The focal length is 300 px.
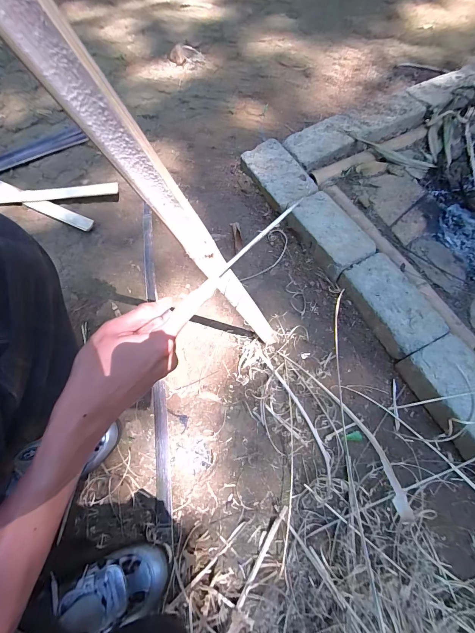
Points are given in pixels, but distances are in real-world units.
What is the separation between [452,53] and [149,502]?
1693 mm

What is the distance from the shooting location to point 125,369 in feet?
0.839

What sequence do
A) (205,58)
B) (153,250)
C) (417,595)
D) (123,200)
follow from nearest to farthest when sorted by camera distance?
(417,595)
(153,250)
(123,200)
(205,58)

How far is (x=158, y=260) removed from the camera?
0.725 meters

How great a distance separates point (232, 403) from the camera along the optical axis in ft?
1.936

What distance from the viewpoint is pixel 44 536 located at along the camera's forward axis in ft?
0.787

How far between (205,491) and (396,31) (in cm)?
173.7

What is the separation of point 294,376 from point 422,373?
23.0 centimetres

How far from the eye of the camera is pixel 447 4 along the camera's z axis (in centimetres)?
127.3

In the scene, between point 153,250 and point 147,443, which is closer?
point 147,443

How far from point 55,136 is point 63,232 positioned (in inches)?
16.17

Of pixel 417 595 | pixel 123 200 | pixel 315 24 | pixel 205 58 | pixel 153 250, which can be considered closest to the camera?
pixel 417 595

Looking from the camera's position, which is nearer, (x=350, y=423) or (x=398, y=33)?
(x=350, y=423)

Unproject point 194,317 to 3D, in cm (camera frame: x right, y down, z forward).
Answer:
(-9.6, 0.1, 66.9)

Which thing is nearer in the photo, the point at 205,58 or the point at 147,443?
the point at 147,443

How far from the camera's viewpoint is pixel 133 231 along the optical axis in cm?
76.6

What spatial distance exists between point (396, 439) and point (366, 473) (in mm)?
87

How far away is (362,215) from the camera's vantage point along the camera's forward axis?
0.706 metres

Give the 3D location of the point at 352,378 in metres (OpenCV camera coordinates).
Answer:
(0.234, 0.127, 0.608)

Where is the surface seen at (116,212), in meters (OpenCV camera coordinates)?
(-0.325, -0.279, 0.801)

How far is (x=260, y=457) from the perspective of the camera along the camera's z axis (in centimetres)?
55.1

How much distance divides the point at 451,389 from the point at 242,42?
4.642 ft

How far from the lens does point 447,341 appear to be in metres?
0.555
